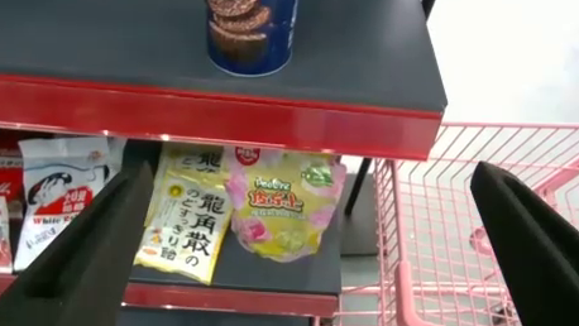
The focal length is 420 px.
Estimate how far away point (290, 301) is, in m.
0.662
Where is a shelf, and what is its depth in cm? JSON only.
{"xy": [128, 96], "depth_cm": 29.9}
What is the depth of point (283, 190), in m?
0.572
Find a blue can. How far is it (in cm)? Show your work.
Location: (249, 15)
Edge pixels: (207, 20), (295, 20)
Apparent span = 295 - 207 = 88 px
Physical span ≈ 5.8 cm
Distance from the camera = focal length · physical span / apparent span = 420 · 5.8 / 88 = 27.7 cm
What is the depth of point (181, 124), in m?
0.310
